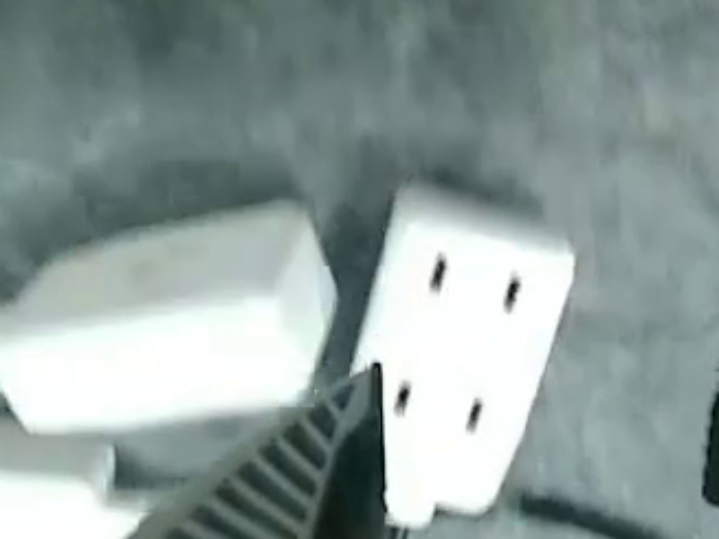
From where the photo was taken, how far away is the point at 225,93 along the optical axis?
0.169 m

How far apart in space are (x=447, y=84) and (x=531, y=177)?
0.071ft

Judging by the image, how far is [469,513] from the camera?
20.0 cm

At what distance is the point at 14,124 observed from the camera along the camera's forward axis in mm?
174

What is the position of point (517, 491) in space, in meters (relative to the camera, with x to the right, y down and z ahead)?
(0.031, 0.044, 0.196)

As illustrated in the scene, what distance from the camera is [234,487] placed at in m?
0.104

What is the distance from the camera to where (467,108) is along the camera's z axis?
16.5cm

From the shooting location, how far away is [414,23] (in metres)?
0.160

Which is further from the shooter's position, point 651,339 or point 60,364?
point 651,339

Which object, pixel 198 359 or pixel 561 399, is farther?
pixel 561 399

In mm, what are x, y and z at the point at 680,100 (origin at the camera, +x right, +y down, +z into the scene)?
(54, -29, 161)

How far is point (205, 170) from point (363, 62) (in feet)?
0.110

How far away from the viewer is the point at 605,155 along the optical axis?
0.166 metres

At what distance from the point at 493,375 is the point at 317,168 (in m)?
0.047

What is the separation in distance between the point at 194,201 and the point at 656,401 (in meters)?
0.093

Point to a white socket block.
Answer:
[458, 350]

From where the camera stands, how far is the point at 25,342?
0.156m
